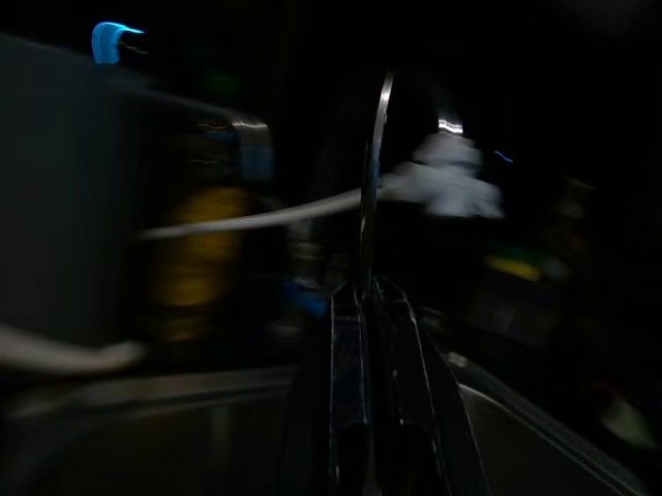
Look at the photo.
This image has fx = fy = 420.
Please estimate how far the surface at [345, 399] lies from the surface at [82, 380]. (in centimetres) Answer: Approximately 34.2 centimetres
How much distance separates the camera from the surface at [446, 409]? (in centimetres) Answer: Approximately 6.9 centimetres
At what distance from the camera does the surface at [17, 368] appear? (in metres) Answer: Approximately 0.283 metres
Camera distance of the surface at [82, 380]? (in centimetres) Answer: Approximately 33.2 centimetres
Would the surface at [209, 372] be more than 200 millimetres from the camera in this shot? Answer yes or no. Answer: Yes
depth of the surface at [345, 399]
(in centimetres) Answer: Approximately 6.9 centimetres
